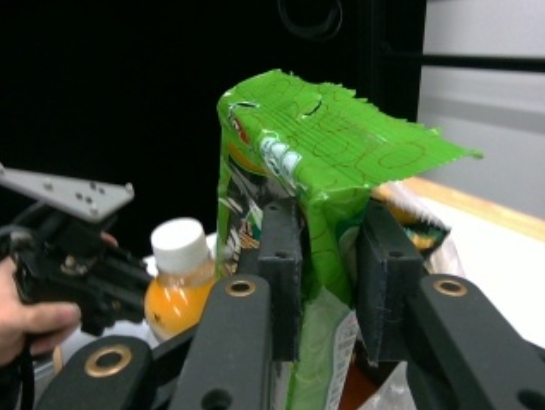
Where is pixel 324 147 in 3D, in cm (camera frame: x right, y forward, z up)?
(1.5, 10.5, 1.6)

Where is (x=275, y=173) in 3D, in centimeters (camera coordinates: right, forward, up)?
(0.1, 11.3, 1.0)

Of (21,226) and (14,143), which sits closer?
(21,226)

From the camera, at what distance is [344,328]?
3.89 inches

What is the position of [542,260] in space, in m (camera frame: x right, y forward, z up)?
(0.297, 0.394, -0.061)

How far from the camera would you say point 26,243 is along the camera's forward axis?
27.4 cm

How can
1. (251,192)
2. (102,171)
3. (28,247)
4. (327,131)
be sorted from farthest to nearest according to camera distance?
(102,171)
(28,247)
(251,192)
(327,131)

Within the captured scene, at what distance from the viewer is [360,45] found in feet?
4.75

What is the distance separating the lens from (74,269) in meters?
0.29

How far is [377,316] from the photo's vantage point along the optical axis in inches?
3.08

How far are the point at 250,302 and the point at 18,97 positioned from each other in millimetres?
1236

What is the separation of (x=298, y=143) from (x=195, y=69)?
1236mm

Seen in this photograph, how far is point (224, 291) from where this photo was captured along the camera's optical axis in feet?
0.23

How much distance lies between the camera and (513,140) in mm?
1341

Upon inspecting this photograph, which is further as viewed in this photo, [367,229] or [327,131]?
[327,131]

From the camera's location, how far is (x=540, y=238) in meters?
0.44

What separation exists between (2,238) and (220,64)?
3.676 feet

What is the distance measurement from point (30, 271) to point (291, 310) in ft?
0.84

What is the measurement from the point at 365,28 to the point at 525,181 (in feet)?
2.74

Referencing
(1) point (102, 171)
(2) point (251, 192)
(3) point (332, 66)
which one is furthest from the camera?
(3) point (332, 66)

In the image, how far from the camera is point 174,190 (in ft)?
4.46

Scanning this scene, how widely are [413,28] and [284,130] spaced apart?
139.1cm

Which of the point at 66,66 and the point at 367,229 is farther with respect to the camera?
the point at 66,66
